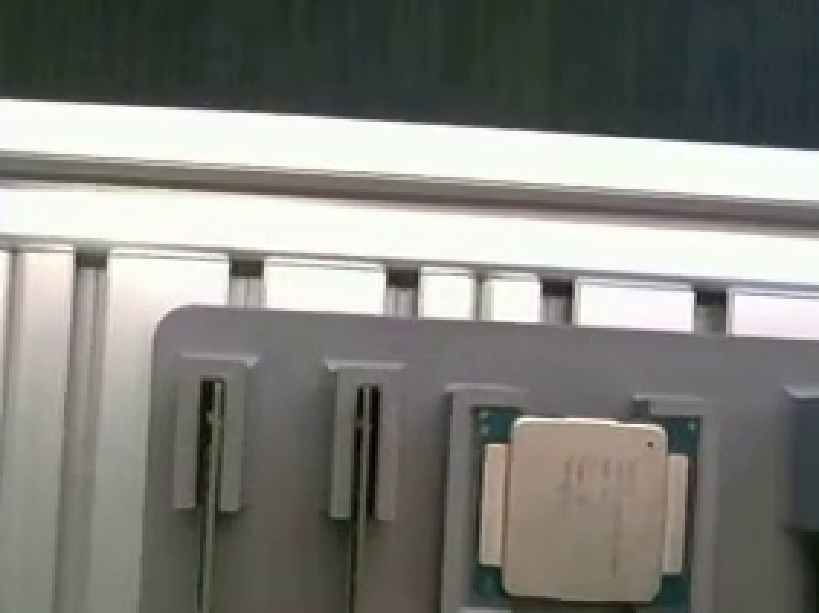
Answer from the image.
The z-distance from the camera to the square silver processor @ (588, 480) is 27.1 cm.
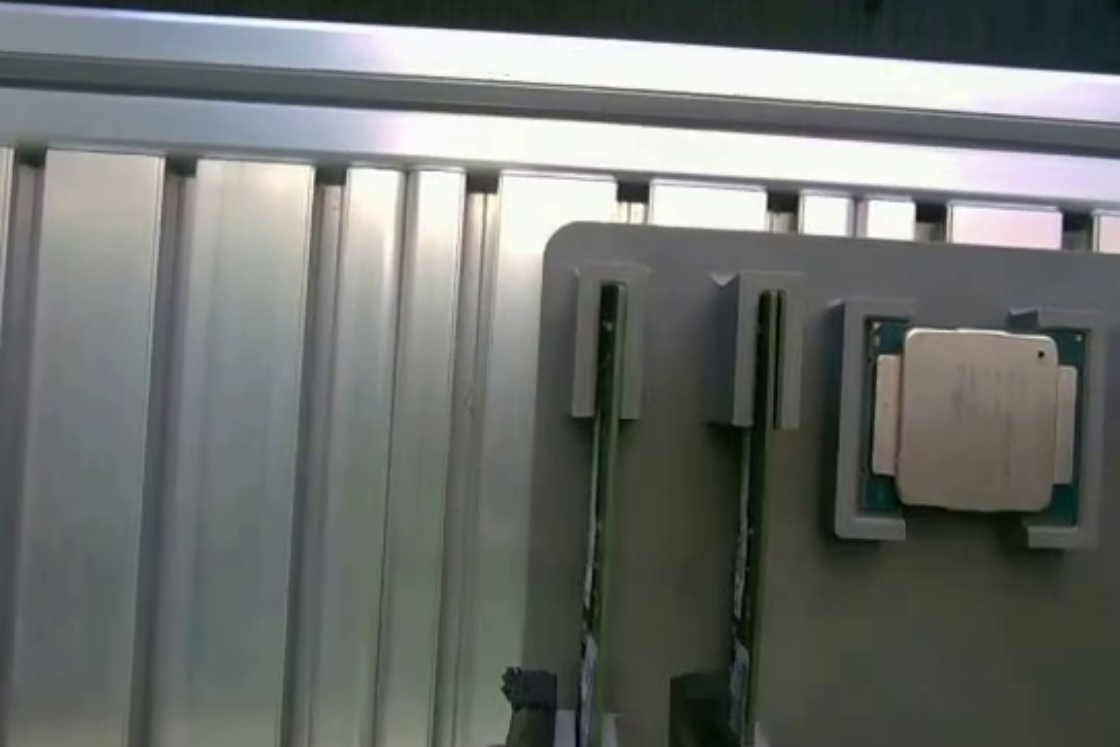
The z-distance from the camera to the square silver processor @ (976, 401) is 19.3 cm.
